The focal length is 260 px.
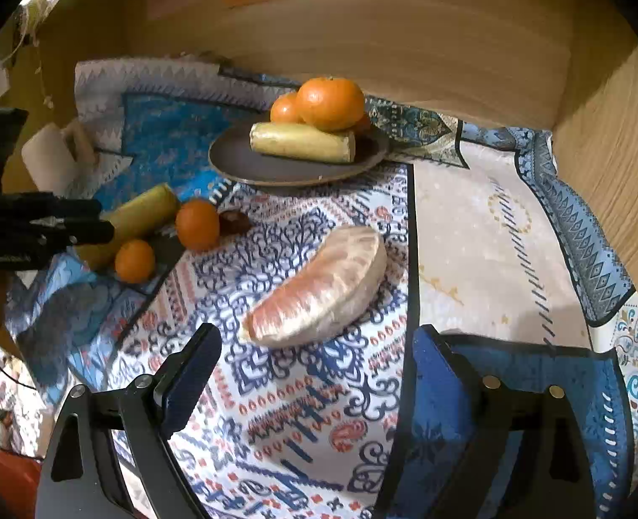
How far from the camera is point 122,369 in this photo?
0.377 feet

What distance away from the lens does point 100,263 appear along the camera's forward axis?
16.1 cm

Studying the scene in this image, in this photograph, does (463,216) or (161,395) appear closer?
(161,395)

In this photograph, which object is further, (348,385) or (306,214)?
(306,214)

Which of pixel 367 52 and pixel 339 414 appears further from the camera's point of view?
pixel 367 52

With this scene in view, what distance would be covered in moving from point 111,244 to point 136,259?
0.140ft

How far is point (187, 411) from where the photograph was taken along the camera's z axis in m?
0.068

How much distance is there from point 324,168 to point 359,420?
212 mm

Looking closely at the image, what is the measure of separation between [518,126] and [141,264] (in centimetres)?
47.6

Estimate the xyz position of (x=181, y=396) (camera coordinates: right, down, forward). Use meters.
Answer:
(-0.044, 0.044, 0.067)

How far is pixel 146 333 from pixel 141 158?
30.4 centimetres

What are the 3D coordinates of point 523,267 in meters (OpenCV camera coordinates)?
(0.166, 0.007, 0.163)

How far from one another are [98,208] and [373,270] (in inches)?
9.89

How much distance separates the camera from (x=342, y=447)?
0.093m

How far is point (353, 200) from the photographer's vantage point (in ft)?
0.699

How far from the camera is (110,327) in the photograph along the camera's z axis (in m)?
0.134

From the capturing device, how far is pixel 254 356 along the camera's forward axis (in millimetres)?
131

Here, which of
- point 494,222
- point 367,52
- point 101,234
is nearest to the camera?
point 101,234

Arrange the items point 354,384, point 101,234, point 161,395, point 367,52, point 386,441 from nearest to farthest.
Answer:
1. point 161,395
2. point 386,441
3. point 354,384
4. point 101,234
5. point 367,52

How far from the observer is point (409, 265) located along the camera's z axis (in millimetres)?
168

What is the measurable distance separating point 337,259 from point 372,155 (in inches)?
5.82

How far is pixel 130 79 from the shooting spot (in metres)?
0.214

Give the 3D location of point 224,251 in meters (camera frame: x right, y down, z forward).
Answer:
(-0.070, -0.006, 0.184)
